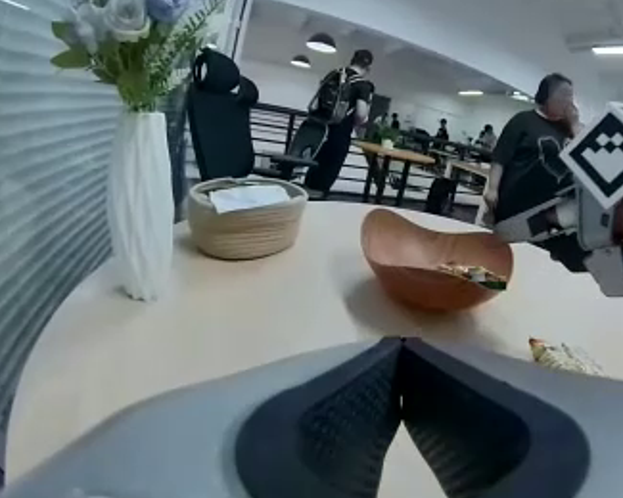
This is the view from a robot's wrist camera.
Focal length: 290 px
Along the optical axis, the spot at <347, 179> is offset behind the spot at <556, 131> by 242 cm.
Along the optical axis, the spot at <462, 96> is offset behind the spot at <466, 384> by 385 cm.
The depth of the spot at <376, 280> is 45 cm.
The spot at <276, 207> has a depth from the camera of 46 cm.
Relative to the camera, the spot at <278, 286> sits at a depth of 42 cm.
